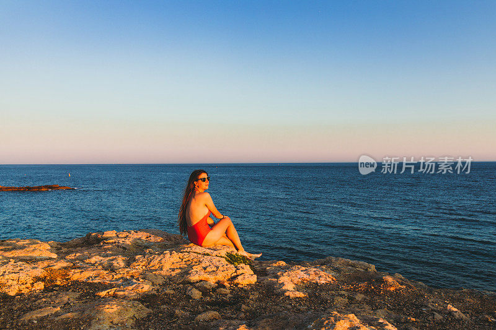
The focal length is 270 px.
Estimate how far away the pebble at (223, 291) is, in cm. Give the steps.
Edge pixels: (216, 290), (230, 293)
Actual span ≈ 32.5 cm
Span in the image = sqrt((230 - 216)^2 + (293 - 290)^2) = 14 px
Depth = focal length * actual span / span in the image = 270 * 32.5 / 14 = 626.8 cm
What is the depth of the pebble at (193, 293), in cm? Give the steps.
Edge pixels: (187, 288), (201, 297)
Actual span ≈ 35.4 cm
Span in the image = sqrt((201 - 187)^2 + (297 - 288)^2) = 17 px
Depth = focal length * actual span / span in the image = 270 * 35.4 / 17 = 562.2 cm
